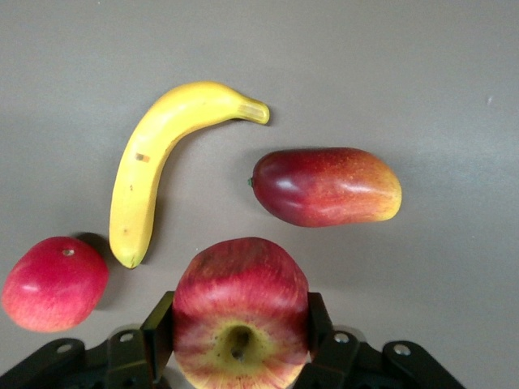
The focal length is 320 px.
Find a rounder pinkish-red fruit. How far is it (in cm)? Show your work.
Location: (53, 284)
Endpoints: (24, 255), (86, 317)
Span in the image = √((86 − 24)² + (317 − 255)²) = 88 px
True span ≈ 7.2 cm
Distance = focal length × true span / span in the image = 320 × 7.2 / 88 = 26.2 cm
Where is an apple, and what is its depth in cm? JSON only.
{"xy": [239, 311], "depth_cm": 13.1}
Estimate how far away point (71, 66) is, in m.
0.283
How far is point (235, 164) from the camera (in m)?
0.290
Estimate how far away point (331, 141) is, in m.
0.283
